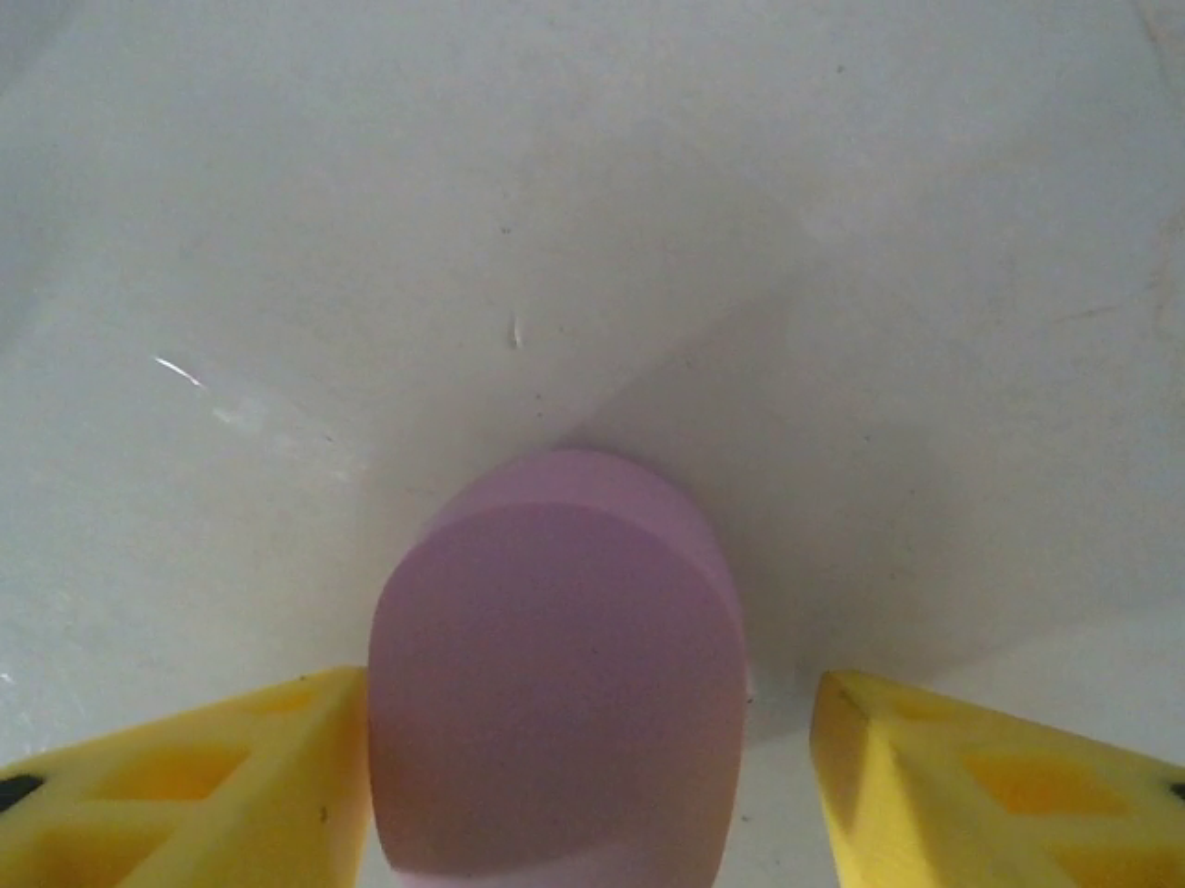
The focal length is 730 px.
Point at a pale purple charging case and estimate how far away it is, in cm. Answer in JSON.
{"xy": [558, 685], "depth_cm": 7.2}
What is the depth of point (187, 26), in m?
0.083
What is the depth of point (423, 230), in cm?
8.7
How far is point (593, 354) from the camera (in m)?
0.089
